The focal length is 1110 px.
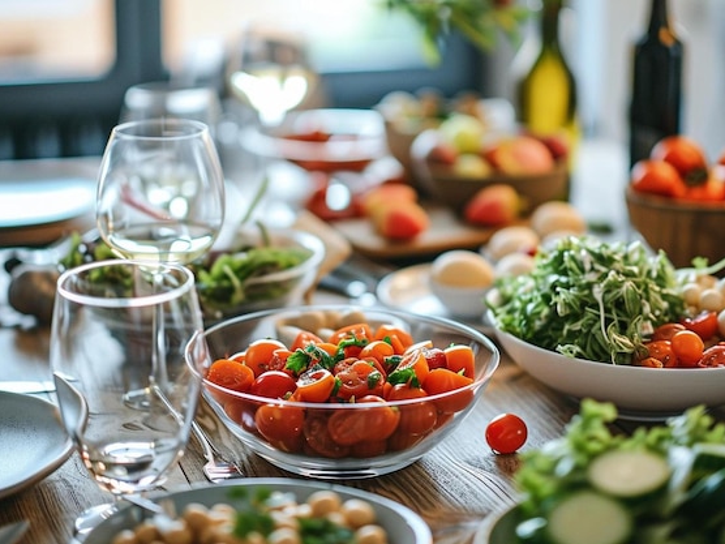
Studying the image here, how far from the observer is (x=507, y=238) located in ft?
5.77

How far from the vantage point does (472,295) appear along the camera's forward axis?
5.04 ft

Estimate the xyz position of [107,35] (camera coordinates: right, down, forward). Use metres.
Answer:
(-0.83, -0.77, 3.62)

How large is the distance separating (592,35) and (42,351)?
104 inches

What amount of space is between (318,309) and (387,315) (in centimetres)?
8

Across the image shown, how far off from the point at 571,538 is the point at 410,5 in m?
1.61

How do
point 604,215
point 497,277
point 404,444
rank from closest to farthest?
1. point 404,444
2. point 497,277
3. point 604,215

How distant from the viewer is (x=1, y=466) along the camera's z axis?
1075 mm

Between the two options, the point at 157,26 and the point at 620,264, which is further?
the point at 157,26

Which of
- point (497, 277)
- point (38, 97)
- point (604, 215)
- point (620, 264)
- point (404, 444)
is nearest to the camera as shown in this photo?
point (404, 444)

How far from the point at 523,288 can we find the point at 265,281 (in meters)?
0.35

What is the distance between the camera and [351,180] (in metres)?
2.34

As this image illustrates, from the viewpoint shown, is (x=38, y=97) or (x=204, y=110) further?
(x=38, y=97)

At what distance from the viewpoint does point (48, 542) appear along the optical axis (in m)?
0.97

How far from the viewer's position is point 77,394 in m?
0.92

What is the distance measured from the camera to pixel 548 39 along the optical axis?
231 cm

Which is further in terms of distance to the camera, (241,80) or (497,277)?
(241,80)

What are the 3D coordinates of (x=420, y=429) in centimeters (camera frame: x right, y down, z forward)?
(5, 15, 104)

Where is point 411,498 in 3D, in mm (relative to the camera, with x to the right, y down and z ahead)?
(46, 212, 1036)

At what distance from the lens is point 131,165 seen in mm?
1268

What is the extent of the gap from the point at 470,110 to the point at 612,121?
129 cm

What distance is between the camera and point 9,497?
1045mm

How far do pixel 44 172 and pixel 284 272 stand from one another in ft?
3.15
